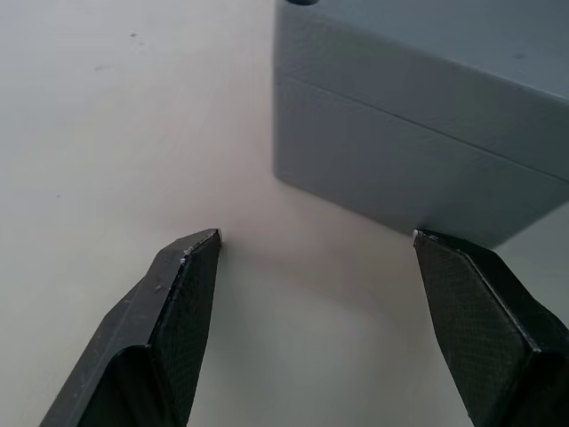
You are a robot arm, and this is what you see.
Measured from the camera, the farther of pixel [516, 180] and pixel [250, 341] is pixel [250, 341].
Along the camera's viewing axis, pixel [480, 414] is 6.6 cm out.
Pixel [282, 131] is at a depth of 8.6 cm.
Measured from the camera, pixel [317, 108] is 7.6 cm away.
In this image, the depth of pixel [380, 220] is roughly 10.4 cm.
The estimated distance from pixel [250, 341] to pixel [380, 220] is 5.1 cm.
